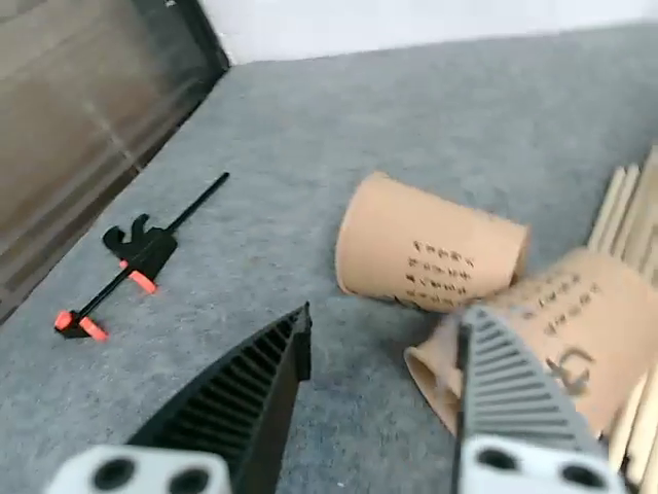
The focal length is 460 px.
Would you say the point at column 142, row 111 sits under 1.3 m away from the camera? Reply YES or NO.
YES.

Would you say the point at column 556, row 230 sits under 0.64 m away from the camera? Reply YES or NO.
YES.

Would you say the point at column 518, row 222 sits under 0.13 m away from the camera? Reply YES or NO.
NO.

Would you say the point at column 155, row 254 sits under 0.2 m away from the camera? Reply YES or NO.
NO.

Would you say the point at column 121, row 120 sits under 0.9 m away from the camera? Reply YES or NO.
YES.

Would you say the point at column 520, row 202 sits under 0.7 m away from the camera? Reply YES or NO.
YES.

